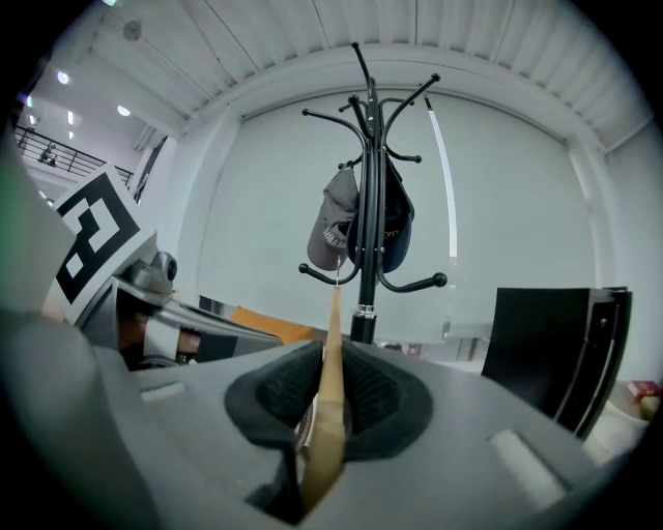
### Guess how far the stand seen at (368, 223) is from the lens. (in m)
0.31m

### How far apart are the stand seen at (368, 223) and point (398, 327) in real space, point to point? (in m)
0.59m

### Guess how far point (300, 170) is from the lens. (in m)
0.90m

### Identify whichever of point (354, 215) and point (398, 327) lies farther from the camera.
point (398, 327)

